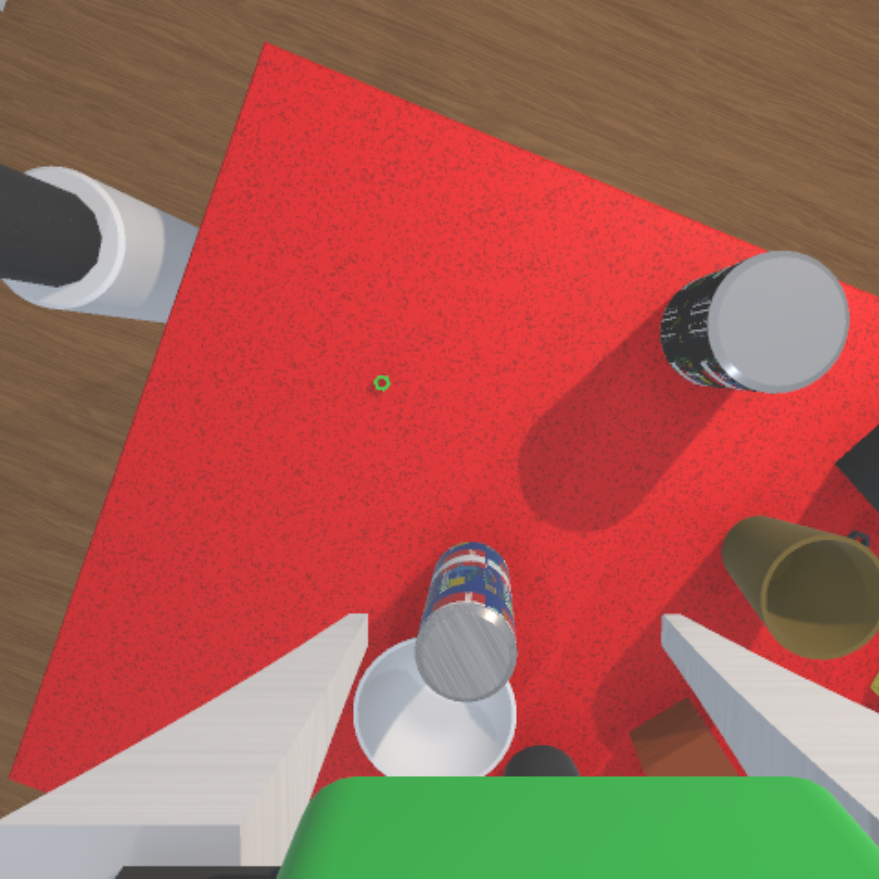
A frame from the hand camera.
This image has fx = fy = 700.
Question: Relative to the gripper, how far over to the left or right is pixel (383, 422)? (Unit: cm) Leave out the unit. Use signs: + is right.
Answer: -7.3

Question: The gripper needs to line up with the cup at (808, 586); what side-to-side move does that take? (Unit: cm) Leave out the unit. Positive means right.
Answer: 20.8

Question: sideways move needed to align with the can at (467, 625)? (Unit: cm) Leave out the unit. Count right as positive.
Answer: -1.3

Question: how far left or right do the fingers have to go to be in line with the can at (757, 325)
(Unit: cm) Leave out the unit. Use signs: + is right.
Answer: 13.7

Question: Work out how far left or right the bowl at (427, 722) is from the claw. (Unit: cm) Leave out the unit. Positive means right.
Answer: -4.4

